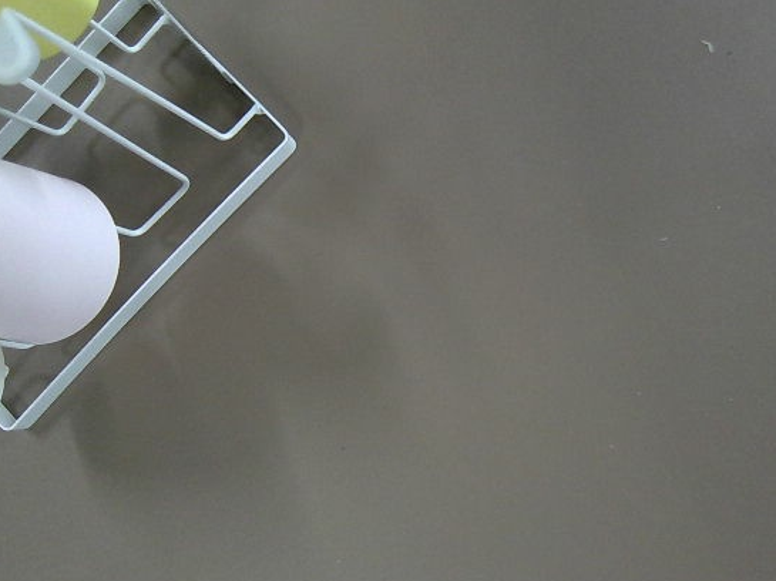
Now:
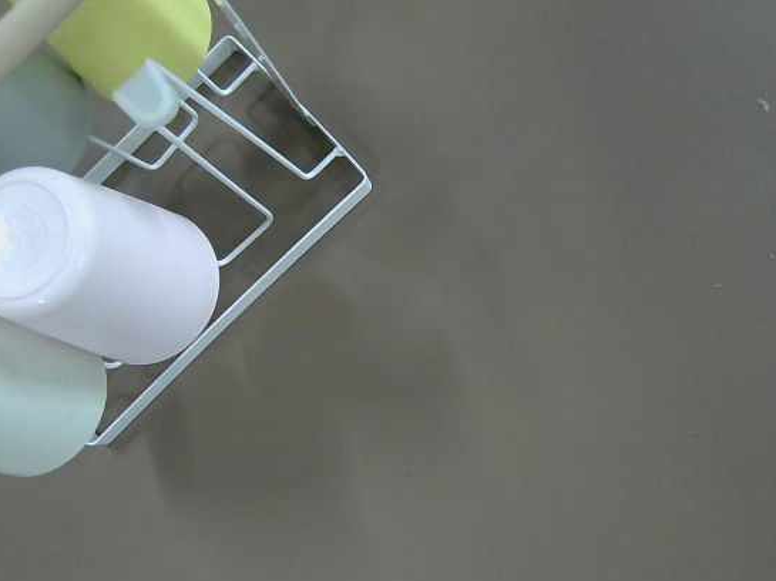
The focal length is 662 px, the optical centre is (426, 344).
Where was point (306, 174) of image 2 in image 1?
[223, 135]
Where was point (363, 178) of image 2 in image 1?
[285, 137]
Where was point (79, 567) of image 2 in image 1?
[5, 558]
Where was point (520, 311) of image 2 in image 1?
[455, 275]
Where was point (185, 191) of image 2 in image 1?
[97, 158]
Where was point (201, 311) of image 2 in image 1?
[97, 285]
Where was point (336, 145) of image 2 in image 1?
[255, 103]
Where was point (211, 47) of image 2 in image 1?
[113, 1]
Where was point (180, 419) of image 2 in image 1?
[103, 400]
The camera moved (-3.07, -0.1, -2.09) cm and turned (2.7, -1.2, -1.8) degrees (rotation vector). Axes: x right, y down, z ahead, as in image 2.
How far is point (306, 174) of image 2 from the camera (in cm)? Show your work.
In image 1: (223, 135)
Lens distortion: small
Corrected for the turn = (223, 135) rotated by (-2.7, 1.2, 1.8) degrees = (247, 164)
Parallax in x = 247 - 306 = -59 px
Pixels from centre = 247 - 426 = -179 px
Depth = (focal length · move right - pixels from centre · move ahead) / parallax = (662 · (-3.07) - (-179) · (-2.09)) / (-59) = (-2032.34 - 374.11) / (-59) = -2406.45 / (-59) = 40.8 cm
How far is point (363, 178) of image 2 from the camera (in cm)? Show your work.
In image 1: (285, 137)
Lens distortion: small
Corrected for the turn = (285, 137) rotated by (-2.7, 1.2, 1.8) degrees = (307, 168)
Parallax in x = 307 - 363 = -56 px
Pixels from centre = 307 - 426 = -119 px
Depth = (focal length · move right - pixels from centre · move ahead) / parallax = (662 · (-3.07) - (-119) · (-2.09)) / (-56) = (-2032.34 - 248.71) / (-56) = -2281.05 / (-56) = 40.7 cm
